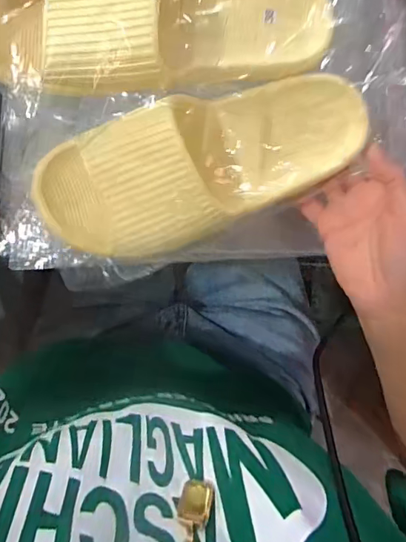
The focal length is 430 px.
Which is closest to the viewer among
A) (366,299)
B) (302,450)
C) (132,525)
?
(132,525)

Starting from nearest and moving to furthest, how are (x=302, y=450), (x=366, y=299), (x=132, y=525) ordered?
(x=132, y=525)
(x=366, y=299)
(x=302, y=450)

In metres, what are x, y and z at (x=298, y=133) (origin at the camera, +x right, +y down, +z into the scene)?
(0.075, -0.109, 0.316)

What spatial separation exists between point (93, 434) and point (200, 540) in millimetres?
84

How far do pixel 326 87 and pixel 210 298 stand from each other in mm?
364

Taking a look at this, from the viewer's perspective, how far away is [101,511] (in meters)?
0.273

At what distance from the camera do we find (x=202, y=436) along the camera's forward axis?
1.077ft

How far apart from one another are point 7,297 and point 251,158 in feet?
1.364

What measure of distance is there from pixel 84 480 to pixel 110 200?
0.162 meters

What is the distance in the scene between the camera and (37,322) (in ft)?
2.003

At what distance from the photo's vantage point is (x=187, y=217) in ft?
0.972

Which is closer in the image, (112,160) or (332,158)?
(112,160)

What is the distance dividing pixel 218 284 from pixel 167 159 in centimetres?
36.0

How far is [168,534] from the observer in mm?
275

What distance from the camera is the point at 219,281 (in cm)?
62.2

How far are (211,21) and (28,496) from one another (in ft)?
1.013

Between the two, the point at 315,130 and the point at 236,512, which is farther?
the point at 315,130

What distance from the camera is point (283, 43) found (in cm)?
29.3

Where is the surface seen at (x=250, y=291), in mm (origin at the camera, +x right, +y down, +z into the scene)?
(63, 15, 594)

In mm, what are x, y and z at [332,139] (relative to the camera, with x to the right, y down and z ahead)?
(100, -104, 316)

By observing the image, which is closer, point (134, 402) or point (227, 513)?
point (227, 513)

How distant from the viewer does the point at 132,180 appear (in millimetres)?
284

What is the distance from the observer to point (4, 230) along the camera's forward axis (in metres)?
0.389
